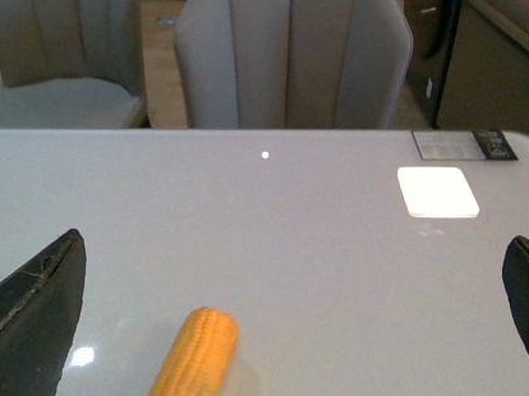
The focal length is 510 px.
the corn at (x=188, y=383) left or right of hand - Left.
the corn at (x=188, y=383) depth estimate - 0.376 meters.
